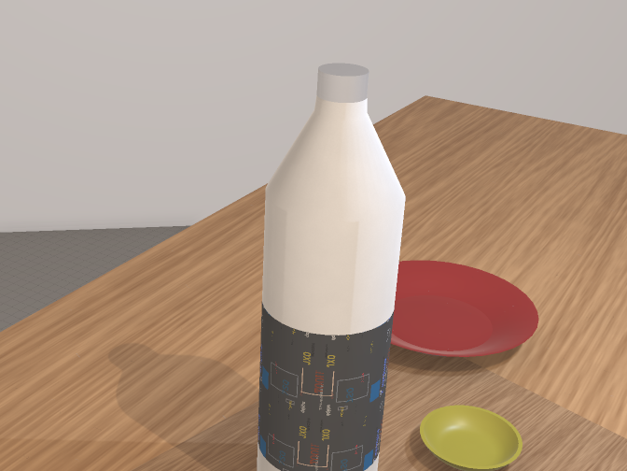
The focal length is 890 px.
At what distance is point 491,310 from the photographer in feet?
2.936

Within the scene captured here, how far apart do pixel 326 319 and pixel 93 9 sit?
248.9cm

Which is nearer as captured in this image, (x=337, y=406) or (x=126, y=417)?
(x=337, y=406)

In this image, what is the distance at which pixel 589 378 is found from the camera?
0.810 m

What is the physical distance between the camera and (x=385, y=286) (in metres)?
0.558

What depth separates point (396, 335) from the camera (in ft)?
2.785

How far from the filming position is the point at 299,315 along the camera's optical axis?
55.3 centimetres

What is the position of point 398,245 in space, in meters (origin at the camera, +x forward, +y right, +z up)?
(0.559, 0.053, -0.006)

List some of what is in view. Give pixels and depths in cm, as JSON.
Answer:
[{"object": "bowl", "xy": [470, 437], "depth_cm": 71.3}, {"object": "bottle", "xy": [328, 287], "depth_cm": 54.0}, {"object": "plate", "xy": [458, 310], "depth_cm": 89.8}]

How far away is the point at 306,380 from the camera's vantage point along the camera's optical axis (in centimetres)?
57.1

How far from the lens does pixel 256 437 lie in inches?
27.71

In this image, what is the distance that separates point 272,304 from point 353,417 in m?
0.094

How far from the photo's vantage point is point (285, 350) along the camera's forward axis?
570 mm

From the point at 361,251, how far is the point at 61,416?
326 millimetres

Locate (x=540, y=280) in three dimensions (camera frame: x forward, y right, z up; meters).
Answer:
(0.978, 0.247, -0.049)

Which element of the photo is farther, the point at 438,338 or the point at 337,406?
the point at 438,338

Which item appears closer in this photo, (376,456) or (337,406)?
(337,406)

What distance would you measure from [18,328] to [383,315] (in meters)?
0.419
